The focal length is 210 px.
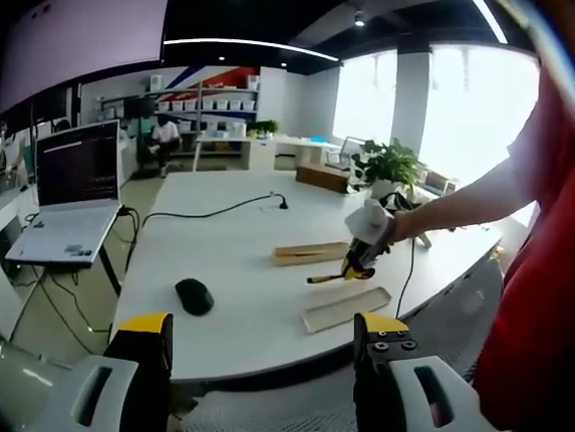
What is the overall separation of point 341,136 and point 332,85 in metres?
1.398

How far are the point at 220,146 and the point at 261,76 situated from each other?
2.278m

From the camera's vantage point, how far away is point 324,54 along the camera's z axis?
361.7cm

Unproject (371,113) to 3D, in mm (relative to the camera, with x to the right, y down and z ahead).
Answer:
(1601, -1905, 3414)

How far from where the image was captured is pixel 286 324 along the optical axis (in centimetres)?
38.2

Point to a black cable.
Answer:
[209,213]

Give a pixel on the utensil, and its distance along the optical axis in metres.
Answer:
(325,278), 0.493 metres

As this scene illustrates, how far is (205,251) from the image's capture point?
1.816 feet

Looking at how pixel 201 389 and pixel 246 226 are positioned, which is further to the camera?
pixel 246 226

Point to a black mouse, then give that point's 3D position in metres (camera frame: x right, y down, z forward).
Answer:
(195, 295), at (-0.181, 0.159, 0.372)

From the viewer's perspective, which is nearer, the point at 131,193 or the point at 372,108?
the point at 131,193

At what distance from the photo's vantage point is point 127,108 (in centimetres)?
286.1

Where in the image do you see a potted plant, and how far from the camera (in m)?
(387, 166), 1.078 m

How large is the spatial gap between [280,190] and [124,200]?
9.328 ft

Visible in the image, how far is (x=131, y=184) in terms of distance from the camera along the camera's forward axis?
3167 millimetres

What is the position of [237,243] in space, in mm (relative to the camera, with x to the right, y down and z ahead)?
(-148, 81, 612)

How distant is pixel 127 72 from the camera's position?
366.9 centimetres

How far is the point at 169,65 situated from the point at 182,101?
1.337 metres

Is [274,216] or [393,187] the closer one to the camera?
[274,216]

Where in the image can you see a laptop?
(70, 201)

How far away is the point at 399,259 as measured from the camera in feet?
2.077

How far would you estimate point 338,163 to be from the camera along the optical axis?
125.17 inches
